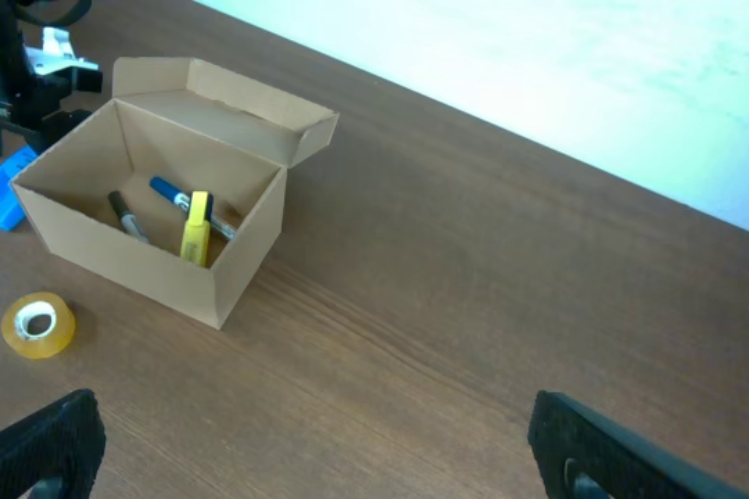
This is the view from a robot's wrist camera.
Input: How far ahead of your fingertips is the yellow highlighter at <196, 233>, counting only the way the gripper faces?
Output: 0.340 meters
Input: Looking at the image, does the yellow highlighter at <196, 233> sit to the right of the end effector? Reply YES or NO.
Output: NO
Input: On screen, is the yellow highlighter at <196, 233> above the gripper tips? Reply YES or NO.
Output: YES
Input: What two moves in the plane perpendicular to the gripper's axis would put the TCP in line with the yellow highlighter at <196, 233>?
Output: 0.126 meters to the left, then 0.102 meters down
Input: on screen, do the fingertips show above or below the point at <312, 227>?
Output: below
